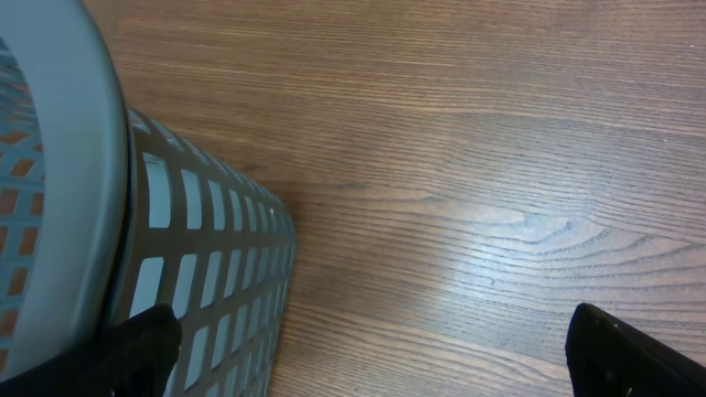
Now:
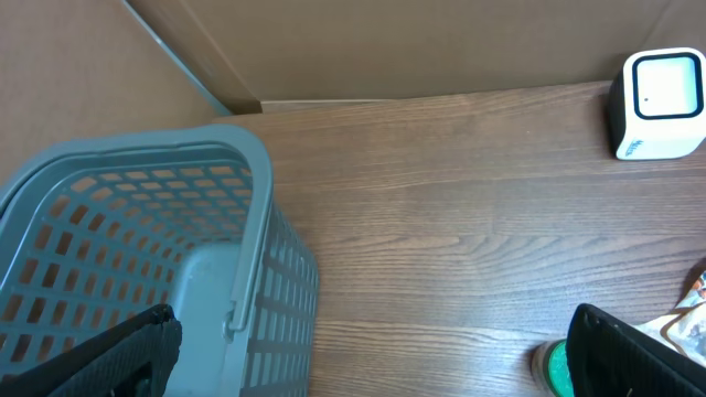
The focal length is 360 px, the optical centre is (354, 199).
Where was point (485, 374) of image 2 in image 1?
out of view
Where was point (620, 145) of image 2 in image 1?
out of view
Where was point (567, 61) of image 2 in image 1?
out of view
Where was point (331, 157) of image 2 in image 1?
[337, 36]
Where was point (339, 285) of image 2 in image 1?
[326, 253]
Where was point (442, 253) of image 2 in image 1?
[494, 234]
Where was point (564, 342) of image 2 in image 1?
on the gripper
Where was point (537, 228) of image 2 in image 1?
[657, 223]
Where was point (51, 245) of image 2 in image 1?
out of view
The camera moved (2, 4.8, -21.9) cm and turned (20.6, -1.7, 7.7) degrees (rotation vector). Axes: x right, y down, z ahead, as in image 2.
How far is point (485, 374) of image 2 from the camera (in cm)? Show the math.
Match in image 1: out of view, so can't triangulate
Estimated depth ≈ 43.8 cm
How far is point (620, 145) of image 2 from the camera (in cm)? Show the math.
Match in image 1: out of view, so can't triangulate
Estimated depth ≈ 47.7 cm
